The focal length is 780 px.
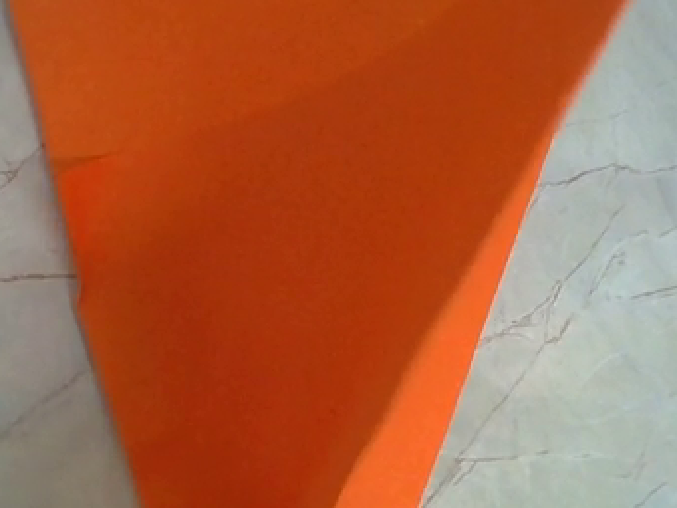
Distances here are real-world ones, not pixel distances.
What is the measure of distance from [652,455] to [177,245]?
0.098 metres

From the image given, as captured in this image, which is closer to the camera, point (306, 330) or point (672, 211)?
point (306, 330)

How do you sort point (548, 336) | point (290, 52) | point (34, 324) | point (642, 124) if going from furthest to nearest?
point (642, 124) → point (548, 336) → point (290, 52) → point (34, 324)

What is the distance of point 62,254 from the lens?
9.0 centimetres

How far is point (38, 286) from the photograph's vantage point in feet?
0.288

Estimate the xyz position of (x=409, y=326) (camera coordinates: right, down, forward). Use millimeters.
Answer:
(9, 9, 102)

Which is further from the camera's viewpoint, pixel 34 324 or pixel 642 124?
pixel 642 124

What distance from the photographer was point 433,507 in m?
0.114

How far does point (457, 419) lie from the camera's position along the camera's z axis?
11.9 cm

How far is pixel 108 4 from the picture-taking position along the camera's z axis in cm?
9.6

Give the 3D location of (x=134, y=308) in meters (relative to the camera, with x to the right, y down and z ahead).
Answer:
(-0.025, 0.007, 0.092)

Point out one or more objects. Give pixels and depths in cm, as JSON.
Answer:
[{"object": "folded orange paper", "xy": [300, 179], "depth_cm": 10.1}]

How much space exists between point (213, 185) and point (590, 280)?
0.076m

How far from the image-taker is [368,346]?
9.9 cm

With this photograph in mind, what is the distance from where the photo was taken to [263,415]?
0.093 meters

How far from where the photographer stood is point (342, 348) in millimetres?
97

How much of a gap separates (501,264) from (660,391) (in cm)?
4.4

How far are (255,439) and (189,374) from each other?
0.011 metres
